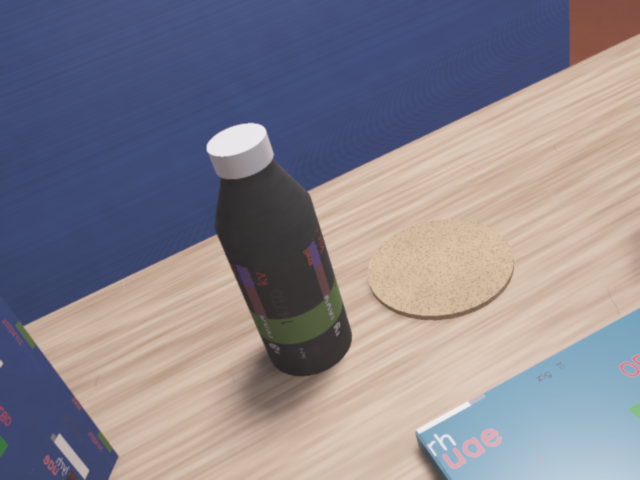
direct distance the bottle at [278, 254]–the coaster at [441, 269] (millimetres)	136
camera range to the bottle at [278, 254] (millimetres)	325
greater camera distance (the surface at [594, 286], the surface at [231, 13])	surface at [231, 13]
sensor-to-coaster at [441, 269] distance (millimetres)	417
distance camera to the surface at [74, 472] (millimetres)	328
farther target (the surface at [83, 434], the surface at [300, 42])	surface at [300, 42]
